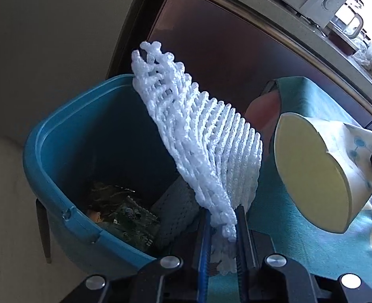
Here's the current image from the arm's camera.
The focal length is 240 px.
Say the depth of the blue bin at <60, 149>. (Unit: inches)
9.2 inches
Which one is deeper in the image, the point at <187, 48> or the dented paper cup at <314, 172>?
the point at <187, 48>
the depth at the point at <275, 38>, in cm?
51.6 centimetres
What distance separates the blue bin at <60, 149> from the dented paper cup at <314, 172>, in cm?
23.4 centimetres
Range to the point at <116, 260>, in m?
0.154 metres
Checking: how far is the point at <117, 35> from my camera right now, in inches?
18.8 inches
